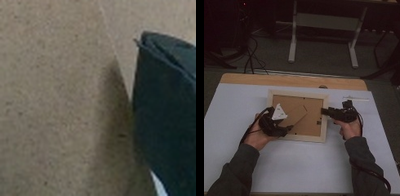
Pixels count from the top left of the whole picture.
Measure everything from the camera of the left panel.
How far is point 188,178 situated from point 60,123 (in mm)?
27

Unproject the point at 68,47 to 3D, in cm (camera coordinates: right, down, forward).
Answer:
(-0.7, -1.2, 10.5)

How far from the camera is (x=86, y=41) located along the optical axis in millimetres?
110

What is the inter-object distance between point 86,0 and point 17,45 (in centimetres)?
3.2

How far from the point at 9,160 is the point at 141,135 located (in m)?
0.030

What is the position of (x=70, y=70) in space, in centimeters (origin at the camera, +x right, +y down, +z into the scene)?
(-0.6, -0.6, 10.2)

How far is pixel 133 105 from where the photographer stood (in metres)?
0.102

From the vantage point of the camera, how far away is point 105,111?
0.101m

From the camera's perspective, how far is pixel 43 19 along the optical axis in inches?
4.22

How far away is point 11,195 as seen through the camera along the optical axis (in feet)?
0.270

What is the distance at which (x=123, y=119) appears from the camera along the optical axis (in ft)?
0.336

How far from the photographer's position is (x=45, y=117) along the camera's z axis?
0.093 meters

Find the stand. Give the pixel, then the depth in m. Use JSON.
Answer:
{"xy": [9, 60], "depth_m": 0.096}

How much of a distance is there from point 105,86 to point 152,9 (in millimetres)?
104

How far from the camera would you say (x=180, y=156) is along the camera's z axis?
8.7cm
